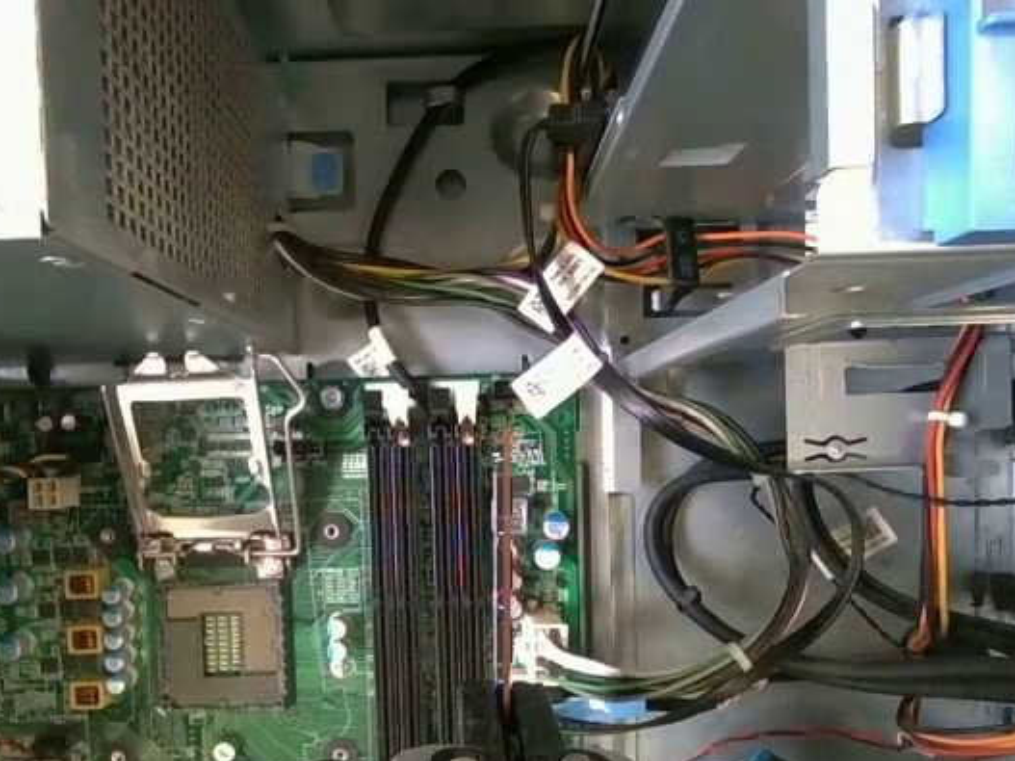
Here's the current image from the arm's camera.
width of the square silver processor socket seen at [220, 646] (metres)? 0.040
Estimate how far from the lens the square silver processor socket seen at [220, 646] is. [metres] 0.252
